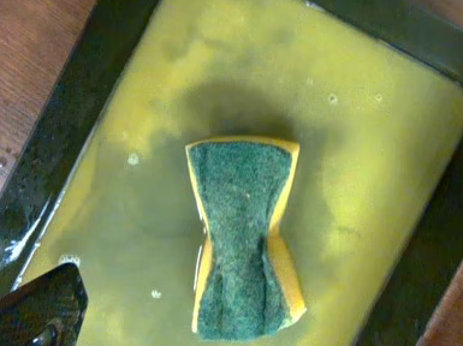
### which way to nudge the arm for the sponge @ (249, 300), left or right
left

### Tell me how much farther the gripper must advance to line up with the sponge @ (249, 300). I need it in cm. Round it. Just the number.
6

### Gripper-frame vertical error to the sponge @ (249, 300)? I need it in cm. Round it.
down by 7

